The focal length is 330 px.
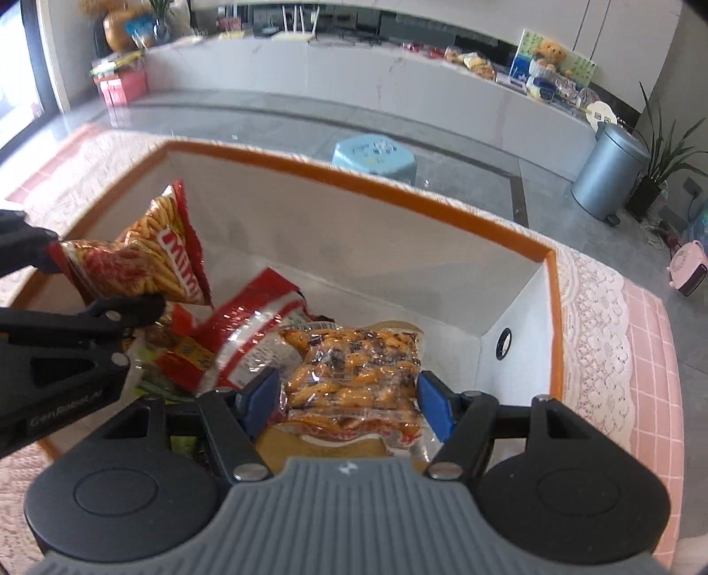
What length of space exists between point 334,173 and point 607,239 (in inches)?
54.37

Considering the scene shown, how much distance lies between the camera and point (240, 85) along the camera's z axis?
138.4cm

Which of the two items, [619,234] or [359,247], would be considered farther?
[619,234]

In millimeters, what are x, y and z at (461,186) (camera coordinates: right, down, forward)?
(394, -396, 1085)

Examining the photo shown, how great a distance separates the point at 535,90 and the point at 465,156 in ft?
1.555

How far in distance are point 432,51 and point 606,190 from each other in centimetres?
100.9

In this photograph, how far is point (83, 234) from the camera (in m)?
0.164

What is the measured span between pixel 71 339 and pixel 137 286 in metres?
0.057

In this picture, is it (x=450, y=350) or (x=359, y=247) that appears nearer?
(x=359, y=247)

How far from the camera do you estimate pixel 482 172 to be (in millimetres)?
1158

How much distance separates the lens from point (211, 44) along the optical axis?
3.923 feet

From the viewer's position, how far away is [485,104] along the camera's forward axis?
1147 millimetres

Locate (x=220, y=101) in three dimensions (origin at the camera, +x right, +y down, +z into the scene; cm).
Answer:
(-64.8, -98.6, 136.0)

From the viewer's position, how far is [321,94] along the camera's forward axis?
1.348 m

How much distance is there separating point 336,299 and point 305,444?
16.4 centimetres

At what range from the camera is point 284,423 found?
0.120 metres

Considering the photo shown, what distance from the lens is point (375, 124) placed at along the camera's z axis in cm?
128.1

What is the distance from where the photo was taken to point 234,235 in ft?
0.882

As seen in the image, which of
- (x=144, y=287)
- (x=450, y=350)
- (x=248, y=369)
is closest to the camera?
(x=144, y=287)

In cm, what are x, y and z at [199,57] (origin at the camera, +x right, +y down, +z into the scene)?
(-79.0, -126.8, 126.8)

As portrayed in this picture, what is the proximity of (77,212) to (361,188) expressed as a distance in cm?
38.9

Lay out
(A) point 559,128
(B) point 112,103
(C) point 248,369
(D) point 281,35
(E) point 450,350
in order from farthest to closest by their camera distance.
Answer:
(B) point 112,103 → (D) point 281,35 → (A) point 559,128 → (E) point 450,350 → (C) point 248,369

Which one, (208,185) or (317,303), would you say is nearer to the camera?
(208,185)
